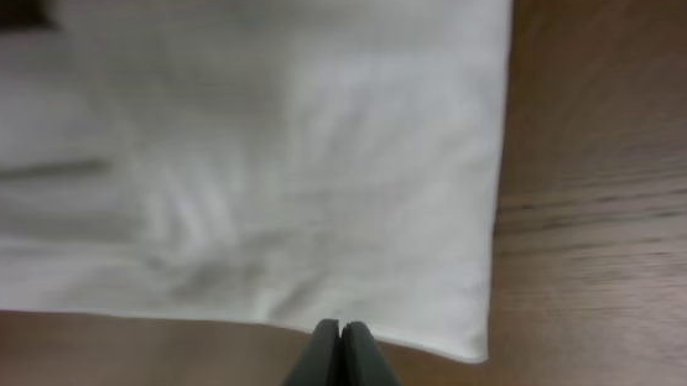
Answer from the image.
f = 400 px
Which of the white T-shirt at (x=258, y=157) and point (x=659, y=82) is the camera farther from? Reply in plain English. It would be the white T-shirt at (x=258, y=157).
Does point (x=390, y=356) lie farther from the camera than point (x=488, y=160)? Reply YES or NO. YES.
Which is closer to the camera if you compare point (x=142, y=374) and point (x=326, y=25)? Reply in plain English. The closer one is point (x=326, y=25).
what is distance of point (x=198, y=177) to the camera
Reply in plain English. Around 19.1 cm.
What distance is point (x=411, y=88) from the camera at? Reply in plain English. The camera is 15.3 cm from point (x=411, y=88).
